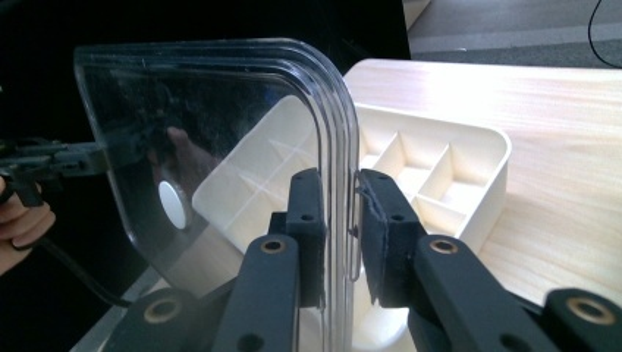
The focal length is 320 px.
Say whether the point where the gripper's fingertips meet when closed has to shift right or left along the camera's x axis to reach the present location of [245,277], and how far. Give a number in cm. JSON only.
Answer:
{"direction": "left", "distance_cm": 2.1}

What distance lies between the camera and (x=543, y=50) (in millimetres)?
1245

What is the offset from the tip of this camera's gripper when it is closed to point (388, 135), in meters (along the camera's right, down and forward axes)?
(0.077, -0.050, 0.241)

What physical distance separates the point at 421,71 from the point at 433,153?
0.646 ft

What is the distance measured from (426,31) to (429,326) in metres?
1.927

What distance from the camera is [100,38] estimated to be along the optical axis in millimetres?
920

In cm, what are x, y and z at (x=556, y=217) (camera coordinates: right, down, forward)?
(20.5, 3.6, 26.3)

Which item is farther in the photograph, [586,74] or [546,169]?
[586,74]

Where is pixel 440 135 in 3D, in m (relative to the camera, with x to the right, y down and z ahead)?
(0.122, -0.036, 0.297)

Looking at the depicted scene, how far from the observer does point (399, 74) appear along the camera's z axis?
19.03 inches

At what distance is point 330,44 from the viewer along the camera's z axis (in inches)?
57.05

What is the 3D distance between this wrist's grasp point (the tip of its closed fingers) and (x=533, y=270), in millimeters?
224

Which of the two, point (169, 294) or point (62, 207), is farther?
point (62, 207)

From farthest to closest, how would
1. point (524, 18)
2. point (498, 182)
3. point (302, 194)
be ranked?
point (524, 18) → point (498, 182) → point (302, 194)

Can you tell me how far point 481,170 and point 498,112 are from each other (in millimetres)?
106

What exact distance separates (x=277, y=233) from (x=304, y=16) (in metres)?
1.446

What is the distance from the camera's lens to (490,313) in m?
0.050

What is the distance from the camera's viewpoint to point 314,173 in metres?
0.099

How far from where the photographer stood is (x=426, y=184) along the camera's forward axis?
0.947ft

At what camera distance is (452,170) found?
1.033 feet

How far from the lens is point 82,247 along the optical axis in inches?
41.73

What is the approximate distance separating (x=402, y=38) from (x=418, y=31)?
0.605 m

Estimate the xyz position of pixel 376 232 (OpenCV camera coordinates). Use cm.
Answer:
(1.6, 1.4, 8.0)

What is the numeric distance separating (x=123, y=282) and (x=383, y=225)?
138.1 centimetres

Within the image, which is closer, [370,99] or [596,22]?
[370,99]

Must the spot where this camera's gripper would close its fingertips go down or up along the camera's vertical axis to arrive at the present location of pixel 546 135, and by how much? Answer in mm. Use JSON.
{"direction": "up", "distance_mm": 45}

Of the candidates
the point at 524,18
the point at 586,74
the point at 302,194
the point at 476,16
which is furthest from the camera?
the point at 476,16
